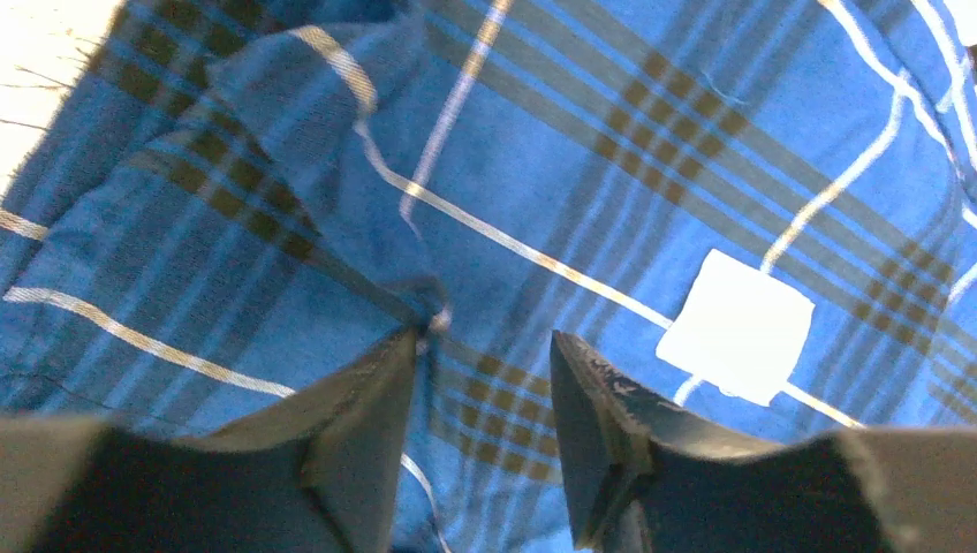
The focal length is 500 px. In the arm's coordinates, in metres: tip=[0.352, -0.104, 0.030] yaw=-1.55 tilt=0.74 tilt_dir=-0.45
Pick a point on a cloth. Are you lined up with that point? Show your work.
Cloth: at (324, 172)
Spot straight below the gripper: (480, 341)
Gap right in the picture ≈ -0.042 m
Gap up in the picture ≈ 0.051 m
Picture right, in the arm's axes = (cos(yaw), sin(yaw)) = (cos(-1.55), sin(-1.55)) = (0.021, -1.000)
Picture up, in the arm's axes = (-sin(yaw), cos(yaw)) = (1.000, 0.021)
Move = gap right * picture right + gap up * picture up = -0.042 * (0.021, -1.000) + 0.051 * (1.000, 0.021) = (0.050, 0.043) m
Target = tip + move = (0.352, -0.104) + (0.050, 0.043) = (0.402, -0.061) m
Length of the move = sqrt(0.050^2 + 0.043^2) = 0.066 m
Lined up (within 0.02 m)? 0.066 >= 0.02, so no
